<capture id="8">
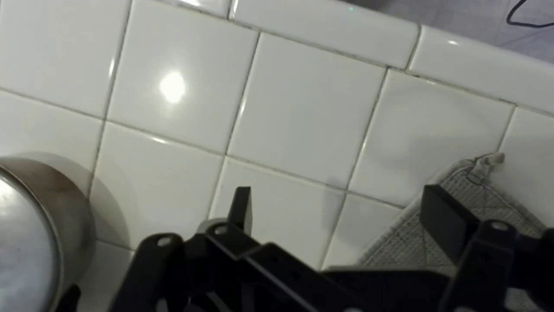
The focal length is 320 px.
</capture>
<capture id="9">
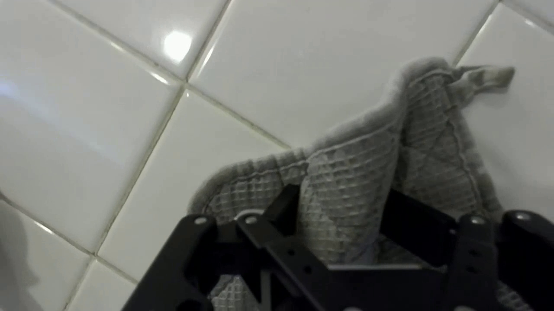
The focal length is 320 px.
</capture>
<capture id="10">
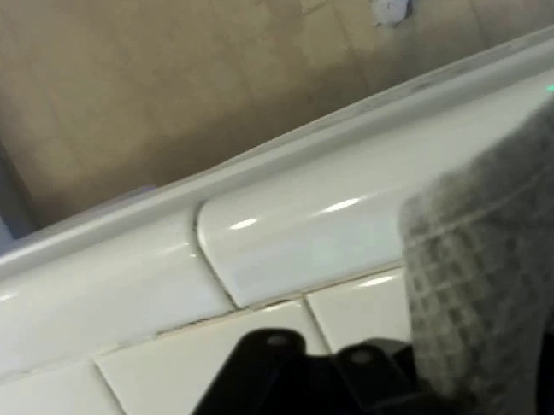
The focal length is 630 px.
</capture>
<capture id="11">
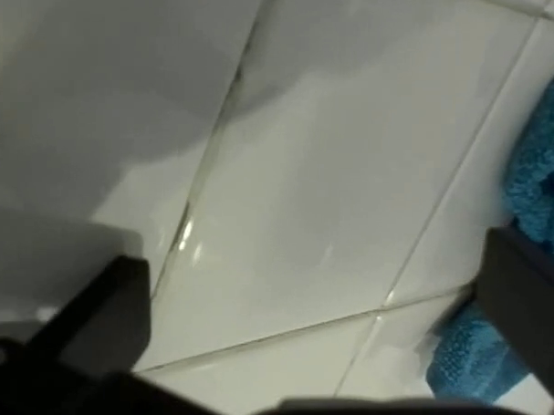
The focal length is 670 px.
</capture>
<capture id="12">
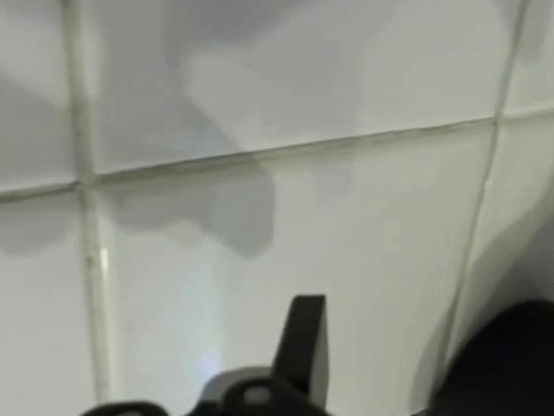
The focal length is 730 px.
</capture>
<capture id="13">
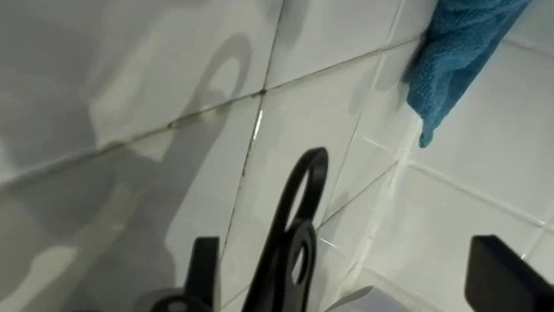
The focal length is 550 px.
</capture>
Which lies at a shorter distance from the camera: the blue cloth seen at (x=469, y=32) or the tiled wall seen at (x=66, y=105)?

Between the blue cloth seen at (x=469, y=32) and the tiled wall seen at (x=66, y=105), the one that comes first in depth is the tiled wall.

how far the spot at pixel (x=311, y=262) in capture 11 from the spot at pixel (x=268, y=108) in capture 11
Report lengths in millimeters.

The vector from the spot at pixel (x=311, y=262) in capture 11 to the spot at pixel (x=268, y=108) in capture 11 has a length of 64 mm.

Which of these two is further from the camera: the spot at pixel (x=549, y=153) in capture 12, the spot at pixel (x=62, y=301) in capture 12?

Ranking the spot at pixel (x=549, y=153) in capture 12 and the spot at pixel (x=62, y=301) in capture 12 by depth, the farther comes out as the spot at pixel (x=549, y=153) in capture 12.

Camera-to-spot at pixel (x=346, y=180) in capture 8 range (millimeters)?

Judging by eye, the spot at pixel (x=346, y=180) in capture 8 is 278 mm from the camera.

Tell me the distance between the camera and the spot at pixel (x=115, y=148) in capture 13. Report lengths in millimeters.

Looking through the camera, the spot at pixel (x=115, y=148) in capture 13 is about 135 mm away.

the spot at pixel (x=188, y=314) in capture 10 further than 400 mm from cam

nope

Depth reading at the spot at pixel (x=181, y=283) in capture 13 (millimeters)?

The camera sees the spot at pixel (x=181, y=283) in capture 13 at a depth of 201 mm.

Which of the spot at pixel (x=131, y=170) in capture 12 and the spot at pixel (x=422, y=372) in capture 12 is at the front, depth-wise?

Between the spot at pixel (x=422, y=372) in capture 12 and the spot at pixel (x=131, y=170) in capture 12, the nearer to the camera turns out to be the spot at pixel (x=131, y=170) in capture 12.

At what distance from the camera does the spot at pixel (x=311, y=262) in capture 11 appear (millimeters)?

From the lens, the spot at pixel (x=311, y=262) in capture 11 is about 197 mm away.

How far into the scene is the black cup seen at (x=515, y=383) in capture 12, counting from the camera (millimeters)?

The depth of the black cup seen at (x=515, y=383) in capture 12 is 222 mm.

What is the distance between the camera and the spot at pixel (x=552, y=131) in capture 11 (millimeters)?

The spot at pixel (x=552, y=131) in capture 11 sits 230 mm from the camera.

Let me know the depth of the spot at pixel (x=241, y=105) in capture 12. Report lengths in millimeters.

Along the camera's viewing axis, the spot at pixel (x=241, y=105) in capture 12 is 157 mm out.

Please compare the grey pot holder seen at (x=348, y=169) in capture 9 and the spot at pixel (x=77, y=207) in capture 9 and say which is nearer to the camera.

Measured from the camera, the closer of the grey pot holder seen at (x=348, y=169) in capture 9 and the spot at pixel (x=77, y=207) in capture 9 is the grey pot holder seen at (x=348, y=169) in capture 9.

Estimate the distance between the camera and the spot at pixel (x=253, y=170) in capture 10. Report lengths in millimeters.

The spot at pixel (x=253, y=170) in capture 10 appears at a camera distance of 252 mm.

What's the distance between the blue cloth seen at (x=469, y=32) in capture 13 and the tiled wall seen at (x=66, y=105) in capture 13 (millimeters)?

The 3D distance between the blue cloth seen at (x=469, y=32) in capture 13 and the tiled wall seen at (x=66, y=105) in capture 13 comes to 269 mm.

